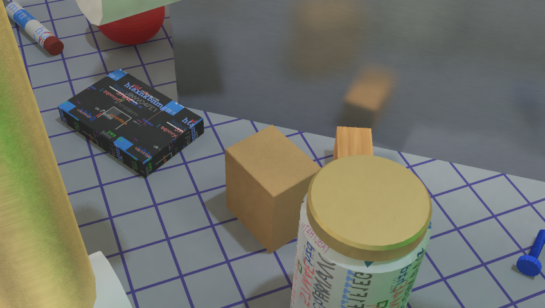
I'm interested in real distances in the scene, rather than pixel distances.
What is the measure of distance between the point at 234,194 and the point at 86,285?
0.23 meters

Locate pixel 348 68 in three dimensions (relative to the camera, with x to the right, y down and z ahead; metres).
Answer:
(0.068, -0.077, 0.572)

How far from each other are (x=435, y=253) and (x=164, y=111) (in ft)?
0.94

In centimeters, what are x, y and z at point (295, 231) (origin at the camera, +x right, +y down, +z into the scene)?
(1.9, 6.6, 53.9)

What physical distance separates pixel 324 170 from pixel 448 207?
222 millimetres

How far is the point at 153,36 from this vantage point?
2.439 feet

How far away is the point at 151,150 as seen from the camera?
586 mm

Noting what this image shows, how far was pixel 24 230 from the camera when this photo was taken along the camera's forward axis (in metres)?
0.28

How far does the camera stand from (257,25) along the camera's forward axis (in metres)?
0.56

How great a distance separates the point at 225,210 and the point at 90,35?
0.31 metres

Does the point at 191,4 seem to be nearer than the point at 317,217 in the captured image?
No

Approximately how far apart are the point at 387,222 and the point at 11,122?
0.22m

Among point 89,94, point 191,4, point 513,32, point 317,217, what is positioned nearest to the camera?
point 317,217

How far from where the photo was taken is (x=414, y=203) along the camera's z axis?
384mm

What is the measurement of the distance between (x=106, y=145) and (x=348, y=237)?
317mm

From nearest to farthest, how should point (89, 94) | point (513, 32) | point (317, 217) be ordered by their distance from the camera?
point (317, 217)
point (513, 32)
point (89, 94)

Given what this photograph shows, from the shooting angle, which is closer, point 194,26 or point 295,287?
point 295,287

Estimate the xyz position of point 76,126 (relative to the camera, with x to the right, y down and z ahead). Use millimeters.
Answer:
(-192, -27, 622)

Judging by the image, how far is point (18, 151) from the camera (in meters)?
0.26

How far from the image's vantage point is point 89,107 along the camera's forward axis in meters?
0.62

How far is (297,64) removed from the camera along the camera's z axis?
583mm

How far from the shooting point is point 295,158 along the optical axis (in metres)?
0.51

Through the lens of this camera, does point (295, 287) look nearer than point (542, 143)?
Yes
